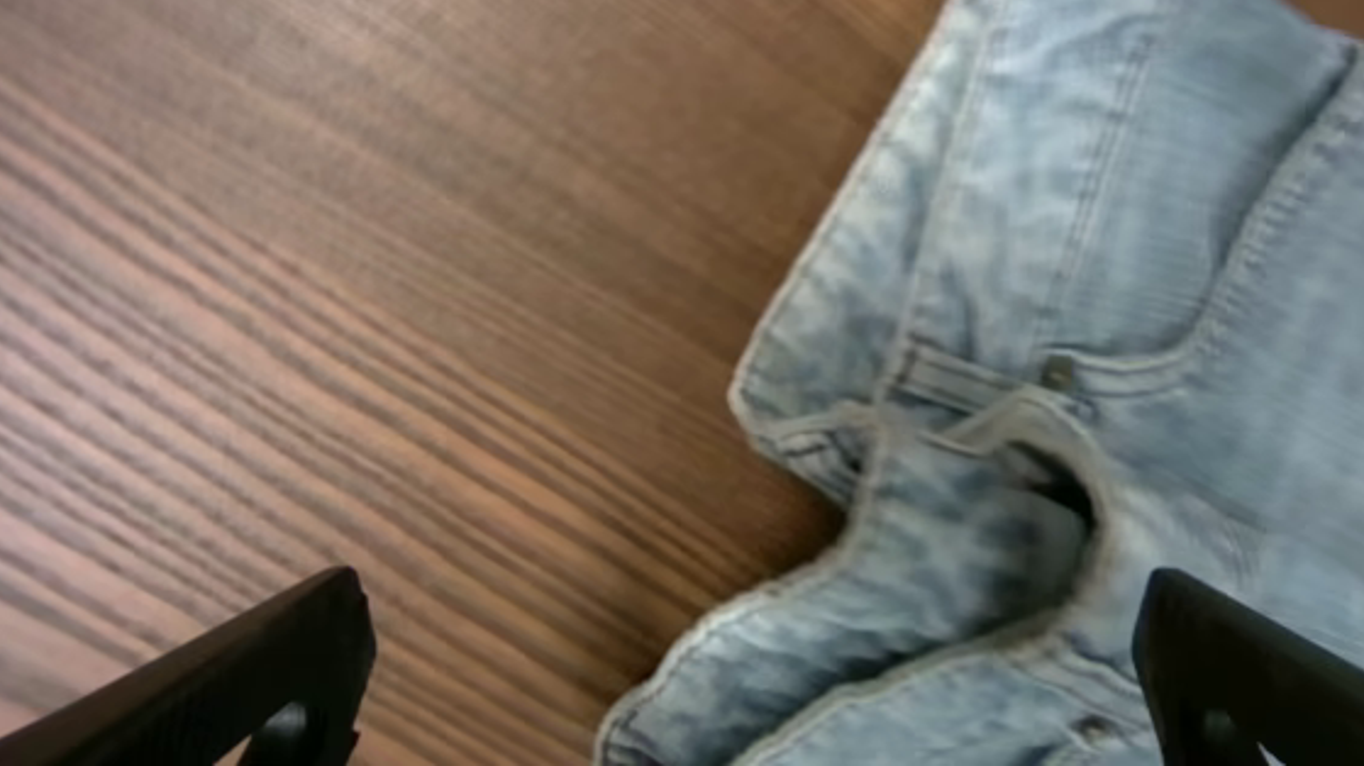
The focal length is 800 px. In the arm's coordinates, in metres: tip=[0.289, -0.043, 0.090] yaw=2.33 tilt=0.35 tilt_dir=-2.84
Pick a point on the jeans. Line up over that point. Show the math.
Jeans: pixel (1145, 347)
Spot straight below the gripper: (690, 408)
Offset right in the picture ≈ 0.119 m
Offset up in the picture ≈ 0.014 m
Picture right, in the arm's axes = (cos(yaw), sin(yaw)) = (cos(2.33), sin(2.33)) = (-0.688, 0.725)
Picture up, in the arm's axes = (-sin(yaw), cos(yaw)) = (-0.725, -0.688)
Move = offset right * picture right + offset up * picture up = 0.119 * (-0.688, 0.725) + 0.014 * (-0.725, -0.688) = (-0.092, 0.077) m
Goal = tip + move = (0.289, -0.043) + (-0.092, 0.077) = (0.197, 0.034) m
Distance to move = sqrt((-0.092)^2 + 0.077^2) = 0.120 m
Lined up before moving (within 0.02 m)? 0.120 >= 0.02, so no
